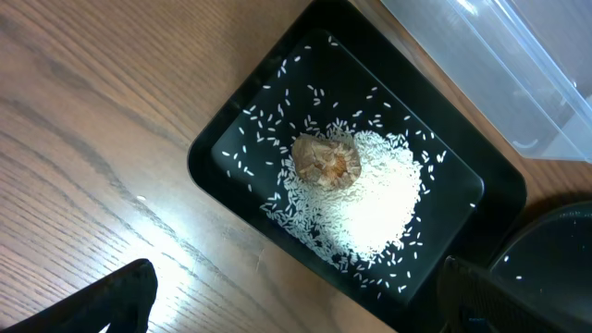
**Looking at this frame, how far are the fingertips from the shallow black tray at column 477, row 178, in millimeters? Return JSON.**
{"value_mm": 294}

